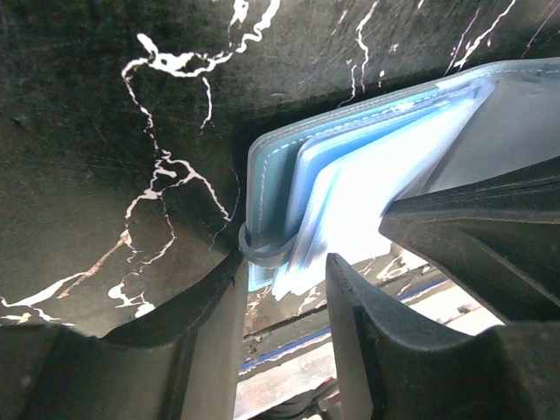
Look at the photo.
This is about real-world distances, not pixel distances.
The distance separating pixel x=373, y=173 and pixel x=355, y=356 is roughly six centimetres.
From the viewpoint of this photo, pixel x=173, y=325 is eight centimetres away.
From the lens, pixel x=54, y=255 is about ten centimetres away.
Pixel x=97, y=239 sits ten centimetres from the camera.
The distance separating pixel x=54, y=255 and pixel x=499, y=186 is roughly fourteen centimetres.
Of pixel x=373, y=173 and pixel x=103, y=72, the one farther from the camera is pixel x=373, y=173.
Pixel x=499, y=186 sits thirteen centimetres from the camera.
